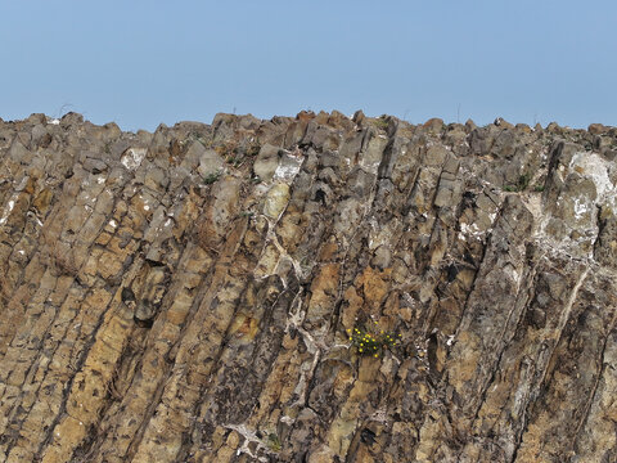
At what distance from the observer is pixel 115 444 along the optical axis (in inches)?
596

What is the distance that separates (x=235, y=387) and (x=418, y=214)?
628 centimetres

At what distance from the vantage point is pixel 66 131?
22.9 m

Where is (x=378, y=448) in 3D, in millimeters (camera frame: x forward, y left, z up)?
(14526, -1541, -4770)

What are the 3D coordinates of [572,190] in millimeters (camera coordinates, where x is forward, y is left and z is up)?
(17046, -6793, 1042)

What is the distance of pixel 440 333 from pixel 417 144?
5516 millimetres

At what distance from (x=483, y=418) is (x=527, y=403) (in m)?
1.07

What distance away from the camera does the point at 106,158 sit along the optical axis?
19330 mm

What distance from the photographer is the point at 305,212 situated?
683 inches

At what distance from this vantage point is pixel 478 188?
17338 mm

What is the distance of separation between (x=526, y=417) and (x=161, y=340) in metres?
8.74

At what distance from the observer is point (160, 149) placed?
2003 centimetres

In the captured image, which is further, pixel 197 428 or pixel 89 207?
pixel 89 207

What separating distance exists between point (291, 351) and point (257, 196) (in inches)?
179

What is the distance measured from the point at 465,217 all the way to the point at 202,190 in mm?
7133

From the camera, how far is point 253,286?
643 inches

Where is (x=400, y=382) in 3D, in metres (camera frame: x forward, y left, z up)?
(15.09, -2.10, -3.45)

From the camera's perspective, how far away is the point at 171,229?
17.6m

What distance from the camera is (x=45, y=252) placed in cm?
1766

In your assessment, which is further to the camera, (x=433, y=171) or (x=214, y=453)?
(x=433, y=171)
